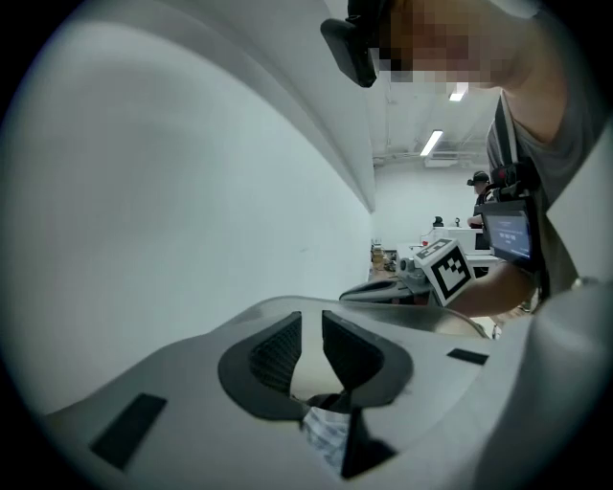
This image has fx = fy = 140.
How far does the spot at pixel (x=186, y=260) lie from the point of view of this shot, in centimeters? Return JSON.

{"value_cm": 11.0}

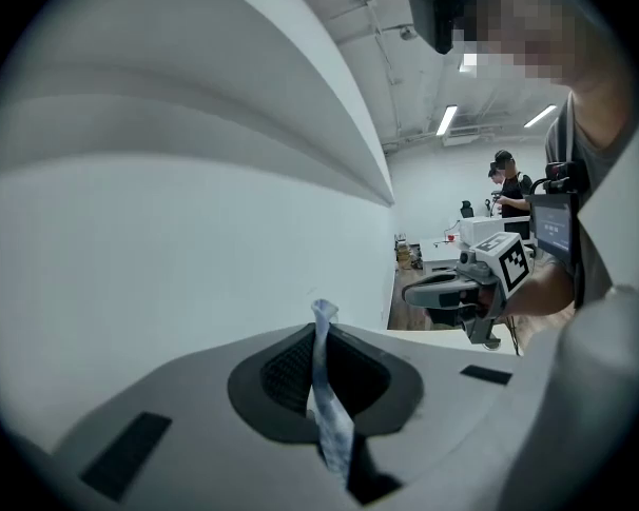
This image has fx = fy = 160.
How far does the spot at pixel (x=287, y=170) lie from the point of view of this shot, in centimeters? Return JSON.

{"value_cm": 33.6}

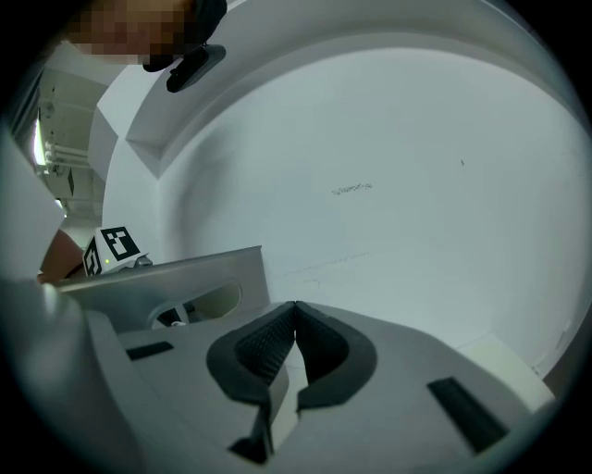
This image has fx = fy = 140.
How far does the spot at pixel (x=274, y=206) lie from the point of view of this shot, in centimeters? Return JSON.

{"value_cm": 20.7}

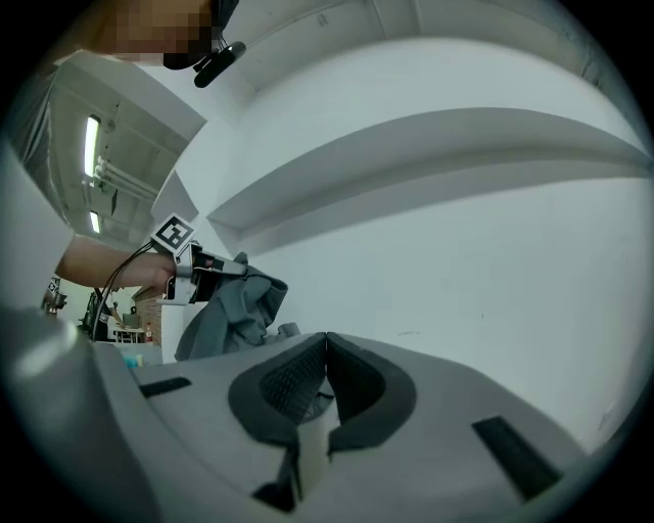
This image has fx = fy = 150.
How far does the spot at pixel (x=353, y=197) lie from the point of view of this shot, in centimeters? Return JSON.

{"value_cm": 43.3}

